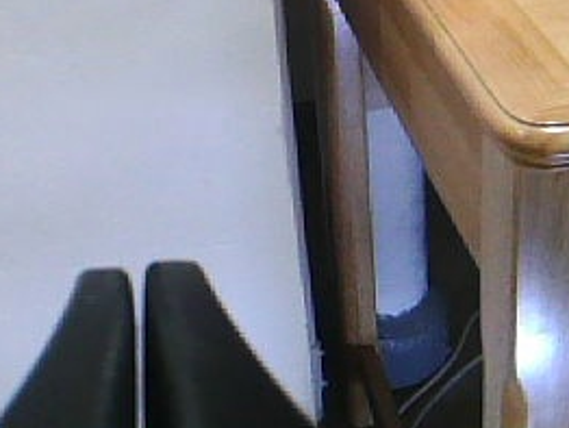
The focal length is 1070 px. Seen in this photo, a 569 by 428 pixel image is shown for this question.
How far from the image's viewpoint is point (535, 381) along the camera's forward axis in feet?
2.039

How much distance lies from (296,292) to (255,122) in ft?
0.577

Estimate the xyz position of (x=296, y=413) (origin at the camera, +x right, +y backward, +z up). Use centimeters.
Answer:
(0.1, -8.8, -1.5)

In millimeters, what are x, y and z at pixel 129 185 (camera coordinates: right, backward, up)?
(-120, -837, 21)

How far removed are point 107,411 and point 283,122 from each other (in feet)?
2.432

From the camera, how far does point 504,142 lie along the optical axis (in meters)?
0.507

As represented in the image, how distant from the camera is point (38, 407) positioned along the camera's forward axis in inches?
3.46

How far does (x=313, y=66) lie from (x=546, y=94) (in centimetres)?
53.3

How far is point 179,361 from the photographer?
9.6cm

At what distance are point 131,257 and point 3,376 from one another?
16.9 centimetres

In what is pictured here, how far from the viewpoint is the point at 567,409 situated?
63.9 cm

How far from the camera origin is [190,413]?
89 millimetres

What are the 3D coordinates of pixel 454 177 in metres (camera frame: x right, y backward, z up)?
(0.092, -0.614, 0.021)

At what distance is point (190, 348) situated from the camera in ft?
0.323

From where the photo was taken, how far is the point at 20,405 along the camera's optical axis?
8.9cm

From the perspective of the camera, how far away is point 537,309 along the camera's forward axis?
58.8cm
